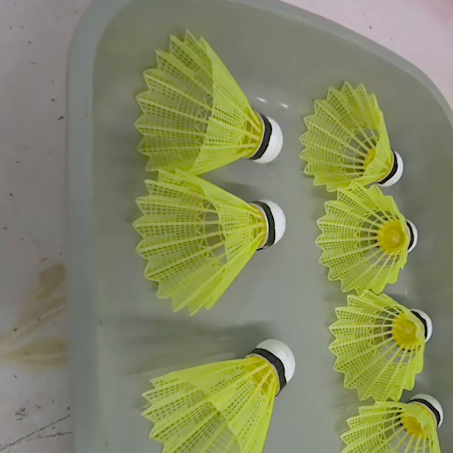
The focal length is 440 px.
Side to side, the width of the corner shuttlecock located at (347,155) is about 6 cm.
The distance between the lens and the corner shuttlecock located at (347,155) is 29 cm.
